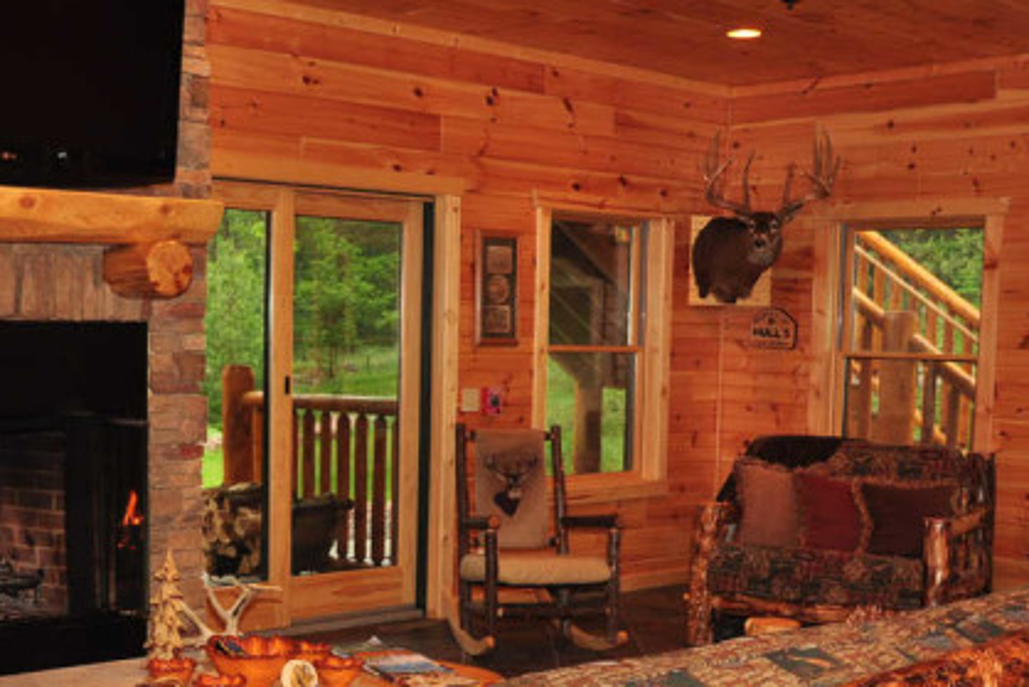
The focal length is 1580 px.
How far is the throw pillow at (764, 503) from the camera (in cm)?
674.6
